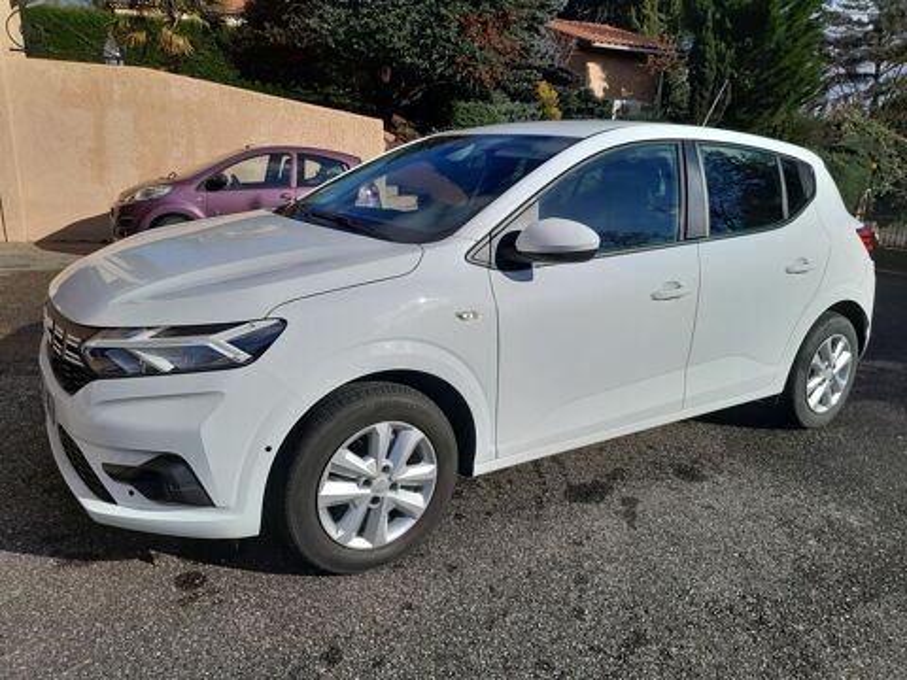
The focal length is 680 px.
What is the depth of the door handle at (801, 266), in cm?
306.5
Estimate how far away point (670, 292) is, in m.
2.580
